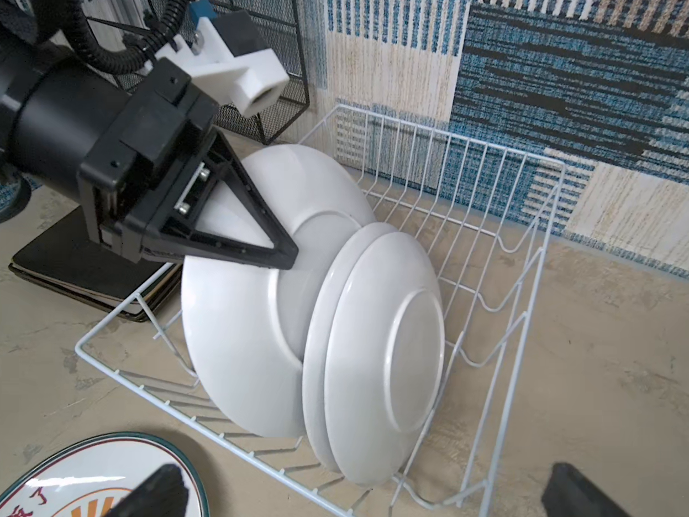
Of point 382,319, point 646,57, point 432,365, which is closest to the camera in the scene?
point 382,319

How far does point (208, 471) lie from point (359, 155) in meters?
0.513

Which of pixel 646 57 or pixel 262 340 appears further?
pixel 646 57

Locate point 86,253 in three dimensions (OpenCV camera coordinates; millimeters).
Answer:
(-323, -4, 491)

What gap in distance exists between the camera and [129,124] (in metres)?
0.160

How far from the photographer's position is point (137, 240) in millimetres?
184

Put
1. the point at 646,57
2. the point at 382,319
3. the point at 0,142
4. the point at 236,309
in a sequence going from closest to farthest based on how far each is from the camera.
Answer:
the point at 0,142 < the point at 236,309 < the point at 382,319 < the point at 646,57

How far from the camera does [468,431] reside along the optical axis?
36.4cm

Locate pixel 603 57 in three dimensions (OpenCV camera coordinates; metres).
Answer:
(0.300, -0.217, 0.424)

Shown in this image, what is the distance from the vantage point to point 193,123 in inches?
7.04

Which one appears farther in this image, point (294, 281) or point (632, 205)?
point (632, 205)

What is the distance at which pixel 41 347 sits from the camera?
450 millimetres

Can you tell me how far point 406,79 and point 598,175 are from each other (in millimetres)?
300

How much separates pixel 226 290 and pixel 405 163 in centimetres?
48.6

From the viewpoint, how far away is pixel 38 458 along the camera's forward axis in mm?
369

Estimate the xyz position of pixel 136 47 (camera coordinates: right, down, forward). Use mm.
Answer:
(-111, -106, 214)

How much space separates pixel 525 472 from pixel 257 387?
10.84 inches

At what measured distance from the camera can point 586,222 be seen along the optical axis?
0.540m

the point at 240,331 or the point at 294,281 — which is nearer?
the point at 240,331

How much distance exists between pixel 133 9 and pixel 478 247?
0.735 m

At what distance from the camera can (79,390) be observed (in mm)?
413

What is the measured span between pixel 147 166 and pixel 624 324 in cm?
52.2

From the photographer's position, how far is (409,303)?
0.945 feet
